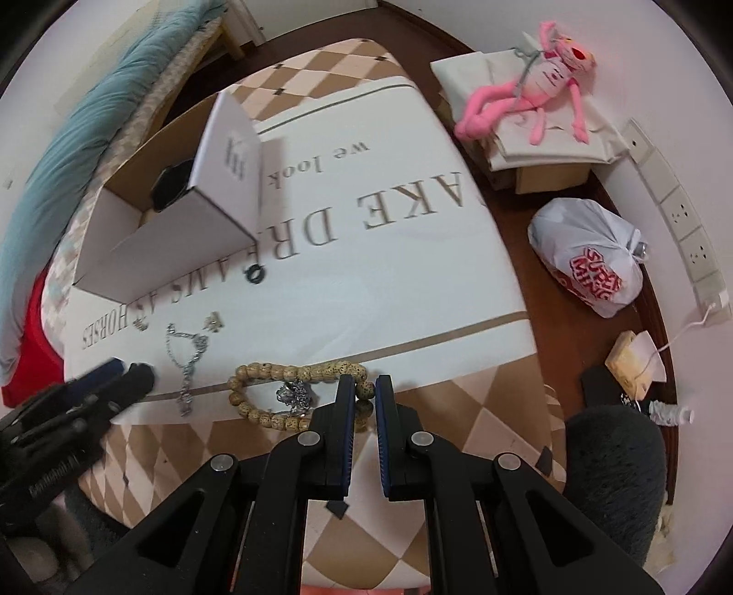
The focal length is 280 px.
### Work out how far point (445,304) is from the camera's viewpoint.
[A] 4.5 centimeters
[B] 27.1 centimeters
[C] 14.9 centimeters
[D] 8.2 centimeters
C

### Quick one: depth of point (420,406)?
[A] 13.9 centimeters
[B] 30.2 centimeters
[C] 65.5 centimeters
A

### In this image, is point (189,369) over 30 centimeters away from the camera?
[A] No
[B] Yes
A

